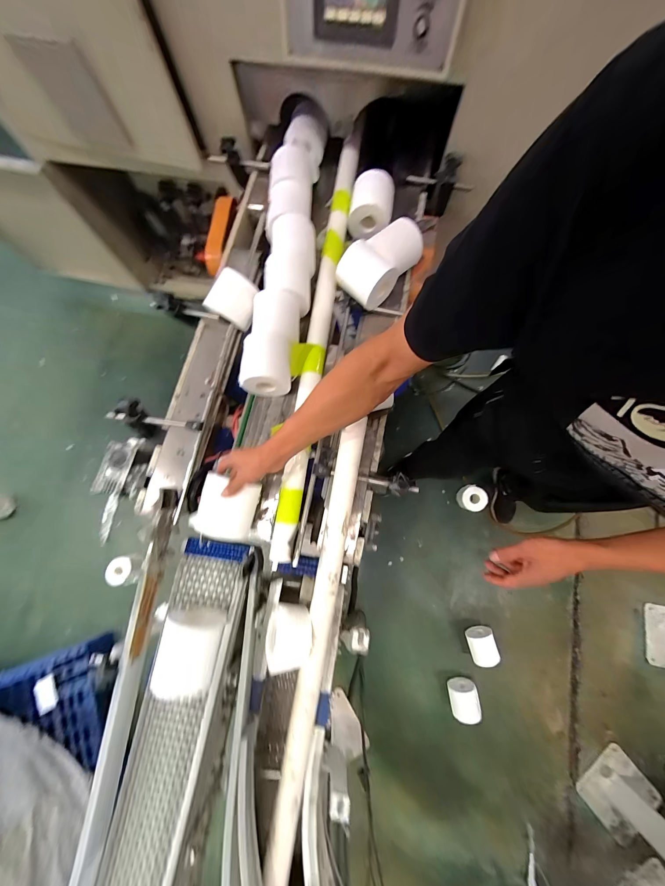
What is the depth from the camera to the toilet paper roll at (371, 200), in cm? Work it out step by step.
Opposite edges: (377, 168), (365, 239)
True span parallel to the image plane ≈ 18.2 cm
Apparent span = √((377 - 365)² + (239 - 168)²) = 72 px
Focal length ≈ 290 px
Depth = focal length · true span / apparent span = 290 · 18.2 / 72 = 73.3 cm
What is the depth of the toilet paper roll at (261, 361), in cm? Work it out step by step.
Opposite edges: (267, 332), (267, 397)
True span parallel to the image plane ≈ 14.3 cm
Apparent span = 397 - 332 = 65 px
Depth = focal length · true span / apparent span = 290 · 14.3 / 65 = 63.8 cm
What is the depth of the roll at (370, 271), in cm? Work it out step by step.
Opposite edges: (342, 255), (388, 296)
True span parallel to the image plane ≈ 14.5 cm
Apparent span = √((388 - 342)² + (296 - 255)²) = 62 px
Depth = focal length · true span / apparent span = 290 · 14.5 / 62 = 67.8 cm
